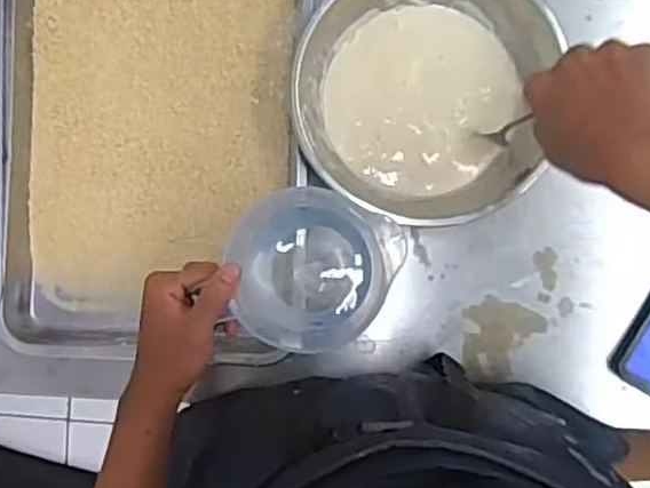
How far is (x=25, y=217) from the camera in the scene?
0.701 meters

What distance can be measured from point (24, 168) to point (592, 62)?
50.7cm

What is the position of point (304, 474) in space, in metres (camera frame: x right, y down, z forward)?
(-0.012, 0.130, 0.420)

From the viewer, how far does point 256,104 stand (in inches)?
28.01

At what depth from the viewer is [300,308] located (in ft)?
2.192

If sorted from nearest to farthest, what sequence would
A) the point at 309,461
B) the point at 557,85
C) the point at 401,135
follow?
1. the point at 309,461
2. the point at 557,85
3. the point at 401,135

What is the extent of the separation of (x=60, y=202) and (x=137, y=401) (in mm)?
257

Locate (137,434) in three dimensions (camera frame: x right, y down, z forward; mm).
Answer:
(-138, 141, 537)

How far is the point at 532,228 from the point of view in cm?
72.2

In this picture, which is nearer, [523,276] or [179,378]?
[179,378]

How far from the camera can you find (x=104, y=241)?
71.3cm

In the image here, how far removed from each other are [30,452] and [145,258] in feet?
3.427

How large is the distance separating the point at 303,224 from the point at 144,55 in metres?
0.232

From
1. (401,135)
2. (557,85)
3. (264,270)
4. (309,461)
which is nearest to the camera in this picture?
(309,461)

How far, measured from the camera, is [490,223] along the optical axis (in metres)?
0.722

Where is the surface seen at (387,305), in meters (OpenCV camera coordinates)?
(0.058, 0.059, 0.721)

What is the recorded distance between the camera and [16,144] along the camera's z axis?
0.691m

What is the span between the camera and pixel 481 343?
0.722m

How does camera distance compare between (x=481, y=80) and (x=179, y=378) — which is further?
(x=481, y=80)

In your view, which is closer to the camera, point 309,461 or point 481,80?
point 309,461

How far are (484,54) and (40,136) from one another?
17.02 inches

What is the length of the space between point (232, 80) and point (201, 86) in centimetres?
3.0

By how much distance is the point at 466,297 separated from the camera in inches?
28.72
